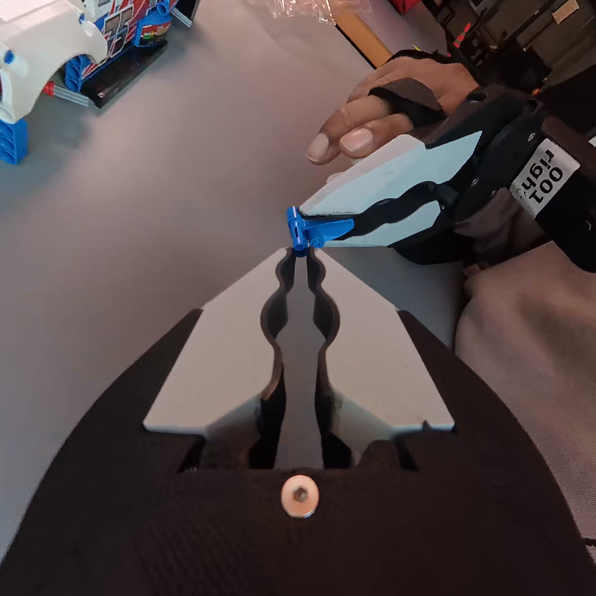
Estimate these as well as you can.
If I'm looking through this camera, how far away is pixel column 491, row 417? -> 68 mm
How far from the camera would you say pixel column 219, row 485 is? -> 54 mm
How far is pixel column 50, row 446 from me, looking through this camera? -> 114 mm
